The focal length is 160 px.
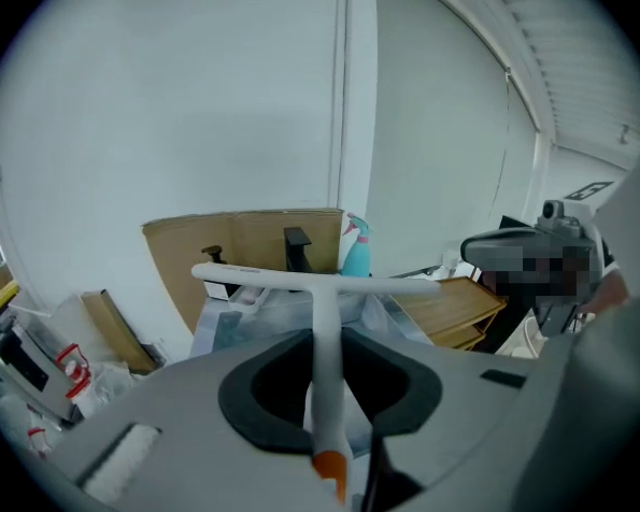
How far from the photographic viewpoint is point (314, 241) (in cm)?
47.9

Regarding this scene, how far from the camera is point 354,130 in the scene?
371 mm

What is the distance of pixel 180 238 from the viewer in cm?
36.7

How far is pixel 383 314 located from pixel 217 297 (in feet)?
1.39

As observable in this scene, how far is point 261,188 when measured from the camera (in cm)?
39.6

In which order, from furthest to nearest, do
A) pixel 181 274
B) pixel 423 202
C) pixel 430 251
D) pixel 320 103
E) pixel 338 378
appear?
pixel 430 251 > pixel 423 202 > pixel 181 274 > pixel 320 103 > pixel 338 378

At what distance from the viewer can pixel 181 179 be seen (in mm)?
316

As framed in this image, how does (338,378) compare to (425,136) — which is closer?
(338,378)

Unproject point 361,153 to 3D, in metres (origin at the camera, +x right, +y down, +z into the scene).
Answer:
(0.119, -0.293, 0.406)

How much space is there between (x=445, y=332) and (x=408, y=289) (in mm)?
507

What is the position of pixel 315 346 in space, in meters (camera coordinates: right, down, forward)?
(-0.003, 0.063, 0.104)

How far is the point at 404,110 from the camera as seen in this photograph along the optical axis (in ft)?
1.75

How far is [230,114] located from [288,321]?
0.55 metres

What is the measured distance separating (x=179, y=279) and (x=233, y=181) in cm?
35.0

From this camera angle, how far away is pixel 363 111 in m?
0.35

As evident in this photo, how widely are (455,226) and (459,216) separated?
0.08 meters

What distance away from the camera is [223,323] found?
0.35m

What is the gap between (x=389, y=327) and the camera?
36.3 centimetres

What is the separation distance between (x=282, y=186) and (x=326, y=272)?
300 millimetres

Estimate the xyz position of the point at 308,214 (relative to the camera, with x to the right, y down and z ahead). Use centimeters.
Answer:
(-3.3, -11.4, 43.7)

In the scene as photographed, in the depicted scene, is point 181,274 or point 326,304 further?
point 181,274

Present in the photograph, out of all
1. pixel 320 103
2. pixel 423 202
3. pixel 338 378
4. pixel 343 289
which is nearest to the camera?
pixel 338 378

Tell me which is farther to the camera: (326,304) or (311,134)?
(311,134)
